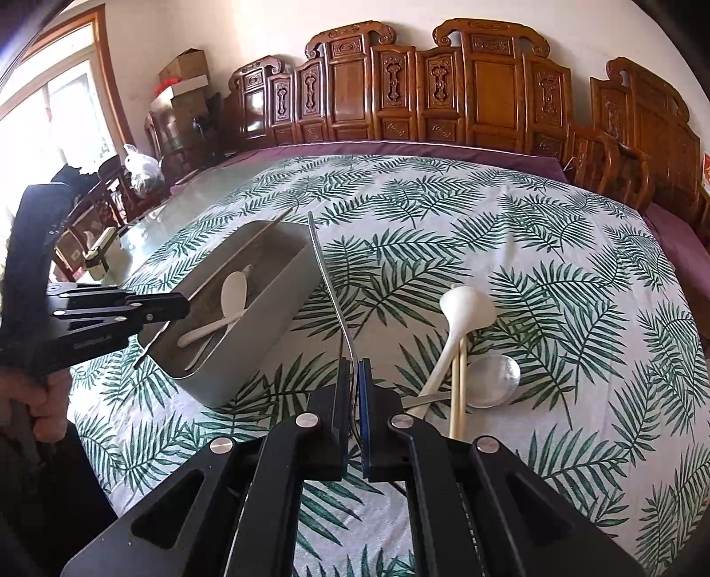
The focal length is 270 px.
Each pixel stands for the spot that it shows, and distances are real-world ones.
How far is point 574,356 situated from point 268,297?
0.283 m

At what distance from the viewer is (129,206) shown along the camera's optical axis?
1.161m

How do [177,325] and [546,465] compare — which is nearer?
[546,465]

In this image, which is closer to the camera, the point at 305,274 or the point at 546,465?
the point at 546,465

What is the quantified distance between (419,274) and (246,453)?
0.823 ft

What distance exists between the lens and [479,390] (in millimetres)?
180

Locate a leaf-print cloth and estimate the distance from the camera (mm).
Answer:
(554, 265), 266 mm

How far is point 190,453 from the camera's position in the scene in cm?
17.8

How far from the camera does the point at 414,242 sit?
0.331 m

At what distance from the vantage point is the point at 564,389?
16.8cm

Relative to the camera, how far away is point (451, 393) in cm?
18.7

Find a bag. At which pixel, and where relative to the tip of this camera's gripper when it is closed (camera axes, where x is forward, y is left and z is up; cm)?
[141, 169], offset (121.2, 151.2, 96.5)

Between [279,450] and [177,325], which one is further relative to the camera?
[177,325]

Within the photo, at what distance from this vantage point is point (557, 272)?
25.8cm

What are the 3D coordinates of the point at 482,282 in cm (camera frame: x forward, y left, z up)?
(26.6, -13.6, 1.9)

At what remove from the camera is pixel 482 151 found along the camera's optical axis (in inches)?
35.04

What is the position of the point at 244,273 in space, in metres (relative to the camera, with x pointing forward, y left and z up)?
(0.306, 0.129, 0.031)

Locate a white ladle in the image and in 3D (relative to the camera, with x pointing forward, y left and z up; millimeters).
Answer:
(461, 311), at (214, -90, -10)

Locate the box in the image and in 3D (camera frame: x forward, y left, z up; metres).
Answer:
(275, 320), at (0.246, 0.072, -0.019)

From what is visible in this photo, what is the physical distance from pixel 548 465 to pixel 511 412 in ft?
0.179

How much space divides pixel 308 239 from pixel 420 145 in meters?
0.967

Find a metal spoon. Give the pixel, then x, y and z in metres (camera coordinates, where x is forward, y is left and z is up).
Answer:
(497, 381), at (0.176, -0.106, -0.060)

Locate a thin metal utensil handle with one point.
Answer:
[329, 284]
